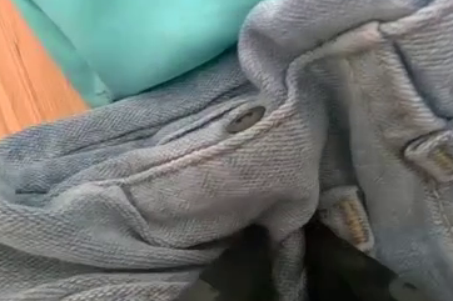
Must the jaws be moved left so they line up with the denim located at <434, 66>? True or false? Answer: false
Q: in the gripper's own frame, how should the end effector translate to align with the turquoise cloth located at <134, 11>? Reply in plain English. Answer: Aiming the tool tip at the turquoise cloth located at <134, 11> without moving forward requires 1.4 inches to the left and 2.3 inches up.
Tell me the up/down offset of the denim located at <434, 66> relative to the end effector's line of sight in the wrist image. Reply in plain English. Answer: Measured in the wrist cam image, the denim located at <434, 66>'s vertical distance from the end effector's aim line is 1.9 inches up.
